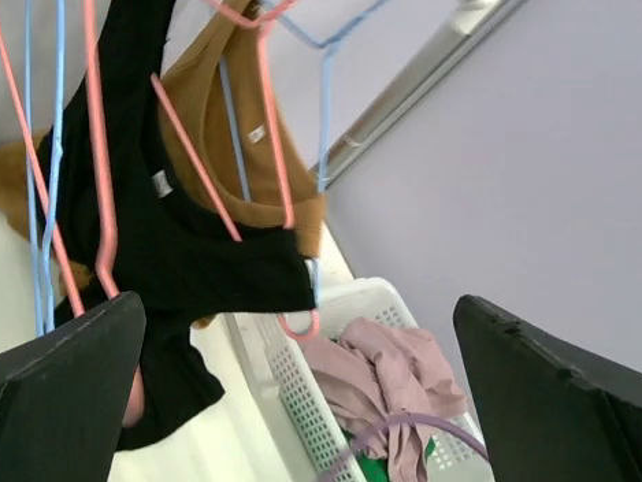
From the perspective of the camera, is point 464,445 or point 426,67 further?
point 464,445

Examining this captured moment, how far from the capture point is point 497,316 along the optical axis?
0.402 feet

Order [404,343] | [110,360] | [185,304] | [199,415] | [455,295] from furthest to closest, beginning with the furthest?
[455,295], [404,343], [199,415], [185,304], [110,360]

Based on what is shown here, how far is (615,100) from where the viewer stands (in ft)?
2.484

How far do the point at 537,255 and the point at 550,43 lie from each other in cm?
32.6

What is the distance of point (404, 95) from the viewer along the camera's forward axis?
1.768 ft

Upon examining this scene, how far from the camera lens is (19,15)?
498 mm

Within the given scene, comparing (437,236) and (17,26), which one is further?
(437,236)

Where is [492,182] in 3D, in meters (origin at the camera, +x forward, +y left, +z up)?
(0.890, -0.284, 0.097)

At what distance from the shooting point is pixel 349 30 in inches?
27.72

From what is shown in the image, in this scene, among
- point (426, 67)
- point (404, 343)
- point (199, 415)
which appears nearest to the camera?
point (426, 67)

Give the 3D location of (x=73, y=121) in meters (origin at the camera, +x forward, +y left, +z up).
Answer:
(0.502, 0.237, 0.115)

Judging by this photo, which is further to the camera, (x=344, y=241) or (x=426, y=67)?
(x=344, y=241)

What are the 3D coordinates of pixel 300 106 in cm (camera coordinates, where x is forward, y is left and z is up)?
(85.5, 3.3, 21.7)

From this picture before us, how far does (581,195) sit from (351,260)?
0.455 metres

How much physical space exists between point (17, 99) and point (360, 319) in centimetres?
53.0

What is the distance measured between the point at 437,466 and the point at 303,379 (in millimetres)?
296

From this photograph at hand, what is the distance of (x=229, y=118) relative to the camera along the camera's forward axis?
1.618 feet

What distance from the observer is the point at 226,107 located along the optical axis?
502 mm

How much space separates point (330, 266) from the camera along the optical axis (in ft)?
3.177

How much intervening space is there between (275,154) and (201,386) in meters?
0.341

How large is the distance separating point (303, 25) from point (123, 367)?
645 millimetres

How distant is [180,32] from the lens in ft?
1.985
